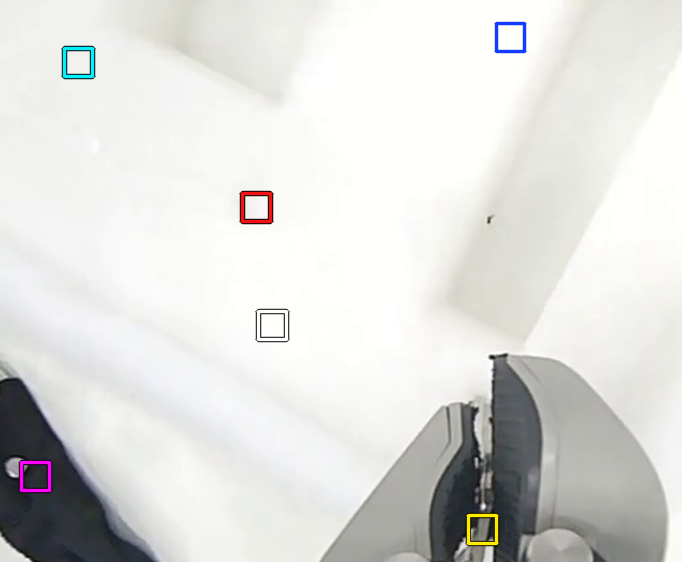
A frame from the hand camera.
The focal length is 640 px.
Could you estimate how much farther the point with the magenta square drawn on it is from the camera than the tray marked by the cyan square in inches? Just about 2.4 inches.
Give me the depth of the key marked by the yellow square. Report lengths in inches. Close to 4.4 inches.
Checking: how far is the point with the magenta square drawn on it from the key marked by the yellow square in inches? It comes to 7.7 inches.
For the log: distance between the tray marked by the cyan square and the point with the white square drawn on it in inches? The distance is about 3.2 inches.
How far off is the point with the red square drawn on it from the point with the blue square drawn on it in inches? The distance is about 3.0 inches.
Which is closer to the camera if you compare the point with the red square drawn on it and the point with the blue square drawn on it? The nearer one is the point with the blue square drawn on it.
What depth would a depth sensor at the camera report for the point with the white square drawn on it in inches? That's 7.1 inches.
